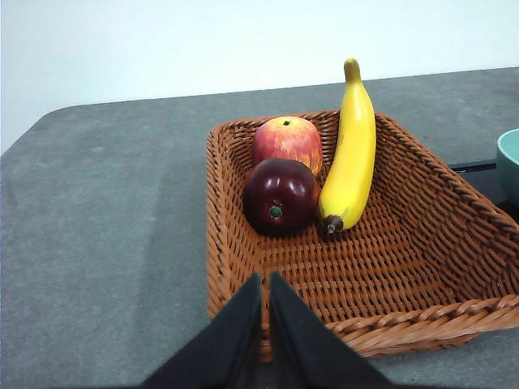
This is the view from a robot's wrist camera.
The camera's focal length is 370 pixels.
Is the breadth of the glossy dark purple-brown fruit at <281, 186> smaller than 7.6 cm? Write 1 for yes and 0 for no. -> 1
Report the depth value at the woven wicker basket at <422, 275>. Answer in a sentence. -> The image puts the woven wicker basket at <422, 275> at a depth of 27.1 cm.
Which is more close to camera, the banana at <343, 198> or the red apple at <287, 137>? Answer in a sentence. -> Between the red apple at <287, 137> and the banana at <343, 198>, the nearer to the camera turns out to be the banana.
